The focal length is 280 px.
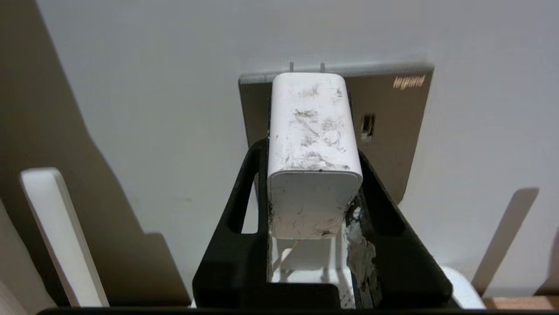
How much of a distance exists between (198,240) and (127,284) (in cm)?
9.3

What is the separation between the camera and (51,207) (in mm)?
109

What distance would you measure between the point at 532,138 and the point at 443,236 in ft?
0.264

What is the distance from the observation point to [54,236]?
0.371 feet

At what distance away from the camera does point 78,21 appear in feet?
0.409

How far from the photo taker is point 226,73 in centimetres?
13.4

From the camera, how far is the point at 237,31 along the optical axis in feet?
0.404

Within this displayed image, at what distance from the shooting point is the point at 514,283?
0.725ft

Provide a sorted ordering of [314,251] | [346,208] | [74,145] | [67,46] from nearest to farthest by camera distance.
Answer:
[346,208], [67,46], [74,145], [314,251]

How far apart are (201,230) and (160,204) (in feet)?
0.109

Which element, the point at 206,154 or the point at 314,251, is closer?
the point at 206,154

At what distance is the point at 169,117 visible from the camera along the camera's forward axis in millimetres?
148

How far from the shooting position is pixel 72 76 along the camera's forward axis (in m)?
0.137

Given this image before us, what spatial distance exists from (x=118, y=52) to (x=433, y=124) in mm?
158

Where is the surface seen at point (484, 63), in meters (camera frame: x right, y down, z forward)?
(0.093, -0.044, 0.127)

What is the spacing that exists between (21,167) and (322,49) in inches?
7.50

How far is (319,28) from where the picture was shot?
0.121m

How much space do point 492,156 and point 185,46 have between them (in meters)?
0.170

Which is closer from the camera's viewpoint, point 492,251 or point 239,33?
point 239,33

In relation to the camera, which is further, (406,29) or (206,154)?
(206,154)

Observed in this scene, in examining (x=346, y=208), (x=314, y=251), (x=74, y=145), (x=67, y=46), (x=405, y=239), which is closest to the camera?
(x=405, y=239)

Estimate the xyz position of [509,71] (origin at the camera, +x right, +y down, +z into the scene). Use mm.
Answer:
(106, -41, 129)

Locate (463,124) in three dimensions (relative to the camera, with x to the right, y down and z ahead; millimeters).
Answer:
(94, -19, 144)
